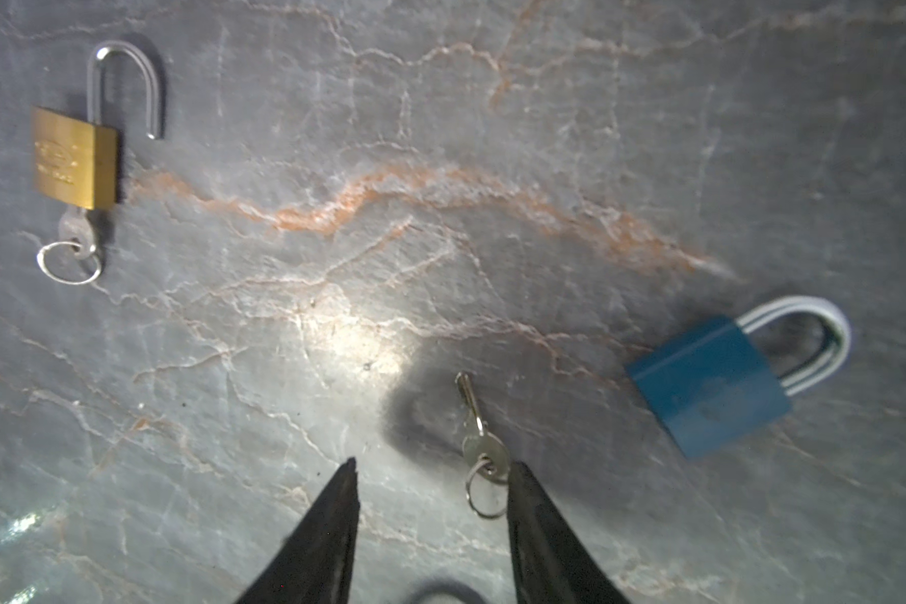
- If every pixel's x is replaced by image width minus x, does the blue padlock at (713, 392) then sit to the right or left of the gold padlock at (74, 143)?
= left
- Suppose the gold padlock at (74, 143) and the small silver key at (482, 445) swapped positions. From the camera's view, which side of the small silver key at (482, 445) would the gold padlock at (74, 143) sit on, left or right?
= right
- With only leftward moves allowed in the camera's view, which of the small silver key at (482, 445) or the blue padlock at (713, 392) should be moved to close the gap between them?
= the blue padlock
